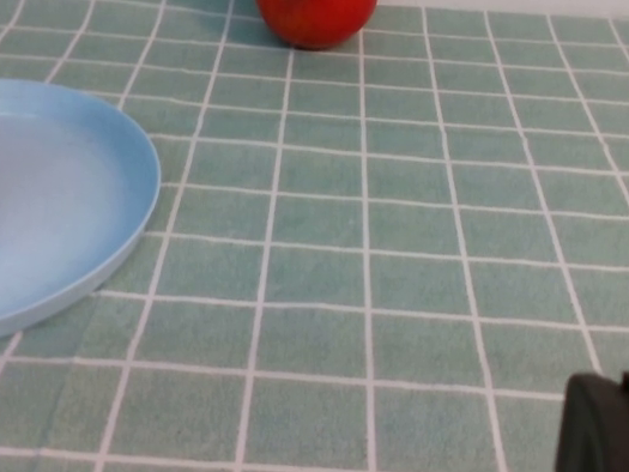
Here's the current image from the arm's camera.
Q: Range to the spot at pixel (x=527, y=206) (inches)? A rough figure will do. Reply in plain English.
A: Roughly 16 inches from the viewpoint.
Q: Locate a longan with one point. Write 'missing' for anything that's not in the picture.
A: missing
Q: From the camera, how far is the plate (inches)? A rough figure will do. Reply in plain English. Write 'missing' for anything that's not in the picture.
A: Its depth is about 15 inches.
